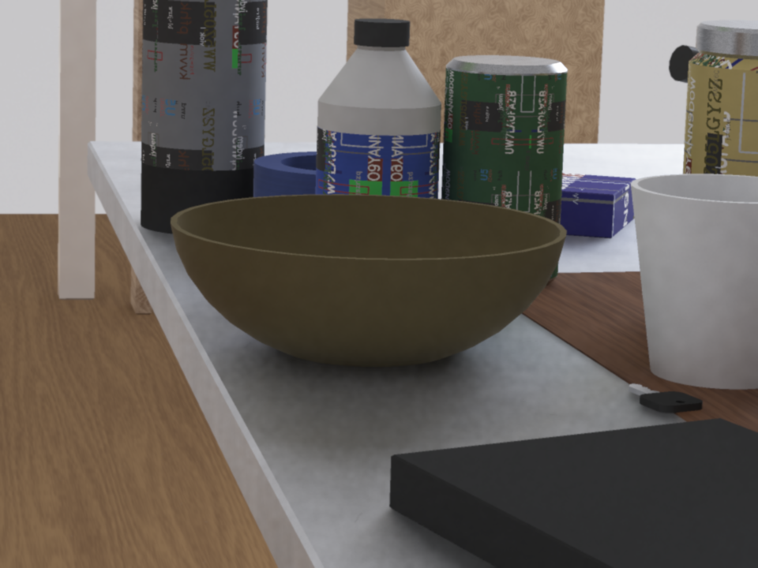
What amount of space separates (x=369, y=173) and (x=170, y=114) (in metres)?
0.21

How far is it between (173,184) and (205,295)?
337 mm

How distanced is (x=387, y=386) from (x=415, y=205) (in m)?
0.17

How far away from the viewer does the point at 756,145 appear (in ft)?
3.65

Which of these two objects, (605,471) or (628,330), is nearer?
(605,471)

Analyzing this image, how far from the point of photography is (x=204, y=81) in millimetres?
1343

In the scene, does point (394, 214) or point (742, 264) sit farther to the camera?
point (394, 214)

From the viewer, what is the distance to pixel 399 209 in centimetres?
114.3

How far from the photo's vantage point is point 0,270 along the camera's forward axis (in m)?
4.80

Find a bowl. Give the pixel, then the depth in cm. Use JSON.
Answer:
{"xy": [367, 291], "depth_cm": 97.1}

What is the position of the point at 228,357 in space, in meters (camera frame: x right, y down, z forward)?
(-0.070, 0.034, 1.037)

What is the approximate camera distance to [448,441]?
0.90m

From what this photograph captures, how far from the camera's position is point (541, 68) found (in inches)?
47.03

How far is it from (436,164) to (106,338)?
9.920 ft

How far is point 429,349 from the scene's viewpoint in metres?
1.01

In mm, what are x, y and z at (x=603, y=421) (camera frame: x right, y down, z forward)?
(94, 58, 940)

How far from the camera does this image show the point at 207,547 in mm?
2942

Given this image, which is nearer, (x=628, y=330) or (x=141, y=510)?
(x=628, y=330)
